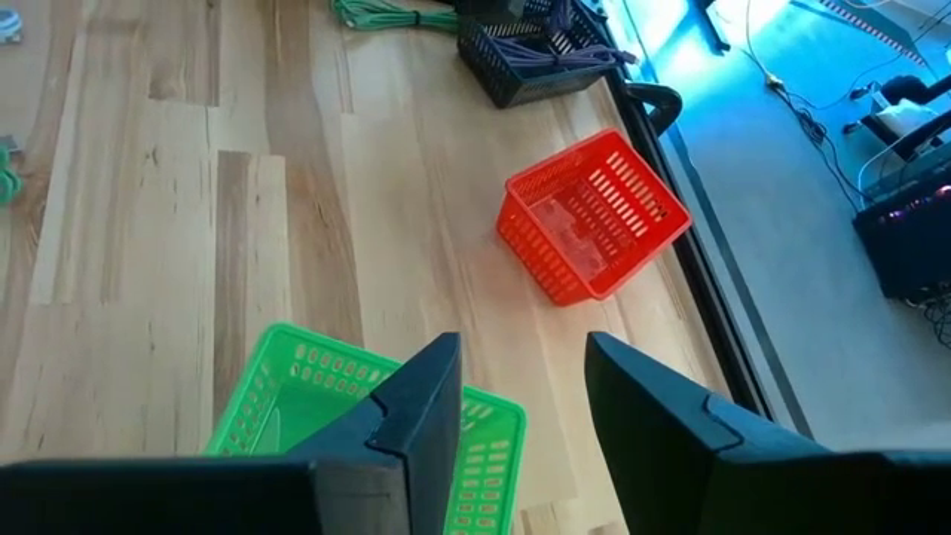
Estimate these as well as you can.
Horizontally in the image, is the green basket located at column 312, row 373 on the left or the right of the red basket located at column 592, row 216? Left.
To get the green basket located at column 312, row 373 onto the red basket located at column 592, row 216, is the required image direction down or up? Up.
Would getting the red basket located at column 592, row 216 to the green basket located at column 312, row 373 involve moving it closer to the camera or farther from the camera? Closer.
